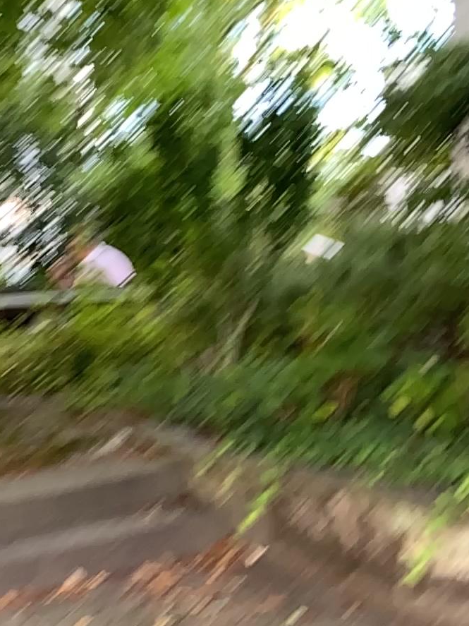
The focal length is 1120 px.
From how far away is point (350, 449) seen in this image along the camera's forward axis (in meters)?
4.19

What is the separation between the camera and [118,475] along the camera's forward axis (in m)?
4.65

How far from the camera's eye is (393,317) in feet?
15.5

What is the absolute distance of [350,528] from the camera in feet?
13.9

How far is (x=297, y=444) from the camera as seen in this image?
4.37 metres

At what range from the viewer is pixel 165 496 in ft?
15.3

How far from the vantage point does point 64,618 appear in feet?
11.8
